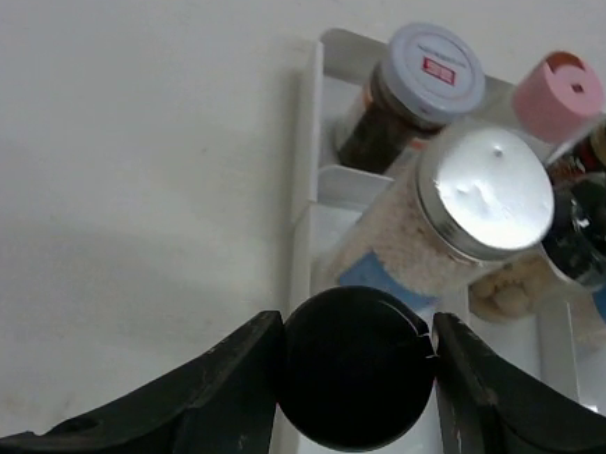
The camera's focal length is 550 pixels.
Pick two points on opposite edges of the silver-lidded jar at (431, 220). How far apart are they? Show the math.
Real size ≈ 5.2 cm
Opposite edges: (393, 184), (484, 270)
Size in the image = √((484 − 393)² + (270 − 184)²) = 125 px
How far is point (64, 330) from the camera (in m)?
0.273
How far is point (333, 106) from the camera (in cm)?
38.6
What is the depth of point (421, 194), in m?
0.206
